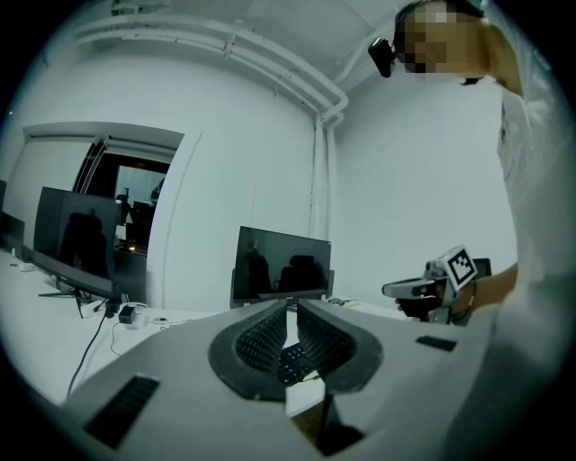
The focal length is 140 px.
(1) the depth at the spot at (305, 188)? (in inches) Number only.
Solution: 46.7
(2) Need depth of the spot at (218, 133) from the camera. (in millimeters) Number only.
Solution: 785
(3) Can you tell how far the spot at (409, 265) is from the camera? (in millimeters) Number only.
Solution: 775
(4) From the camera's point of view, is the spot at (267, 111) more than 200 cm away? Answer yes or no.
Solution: No.
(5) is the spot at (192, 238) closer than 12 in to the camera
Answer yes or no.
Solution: No.
